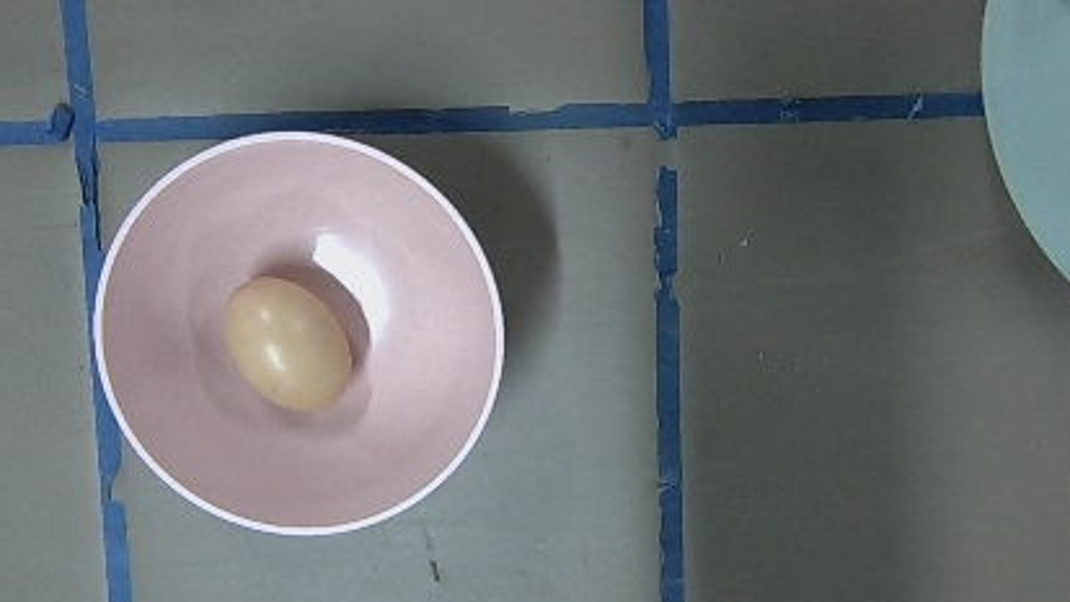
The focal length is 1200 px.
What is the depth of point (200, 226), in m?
0.470
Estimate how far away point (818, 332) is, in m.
0.503
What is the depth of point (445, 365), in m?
0.487
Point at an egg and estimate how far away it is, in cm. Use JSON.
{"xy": [288, 339], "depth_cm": 47.6}
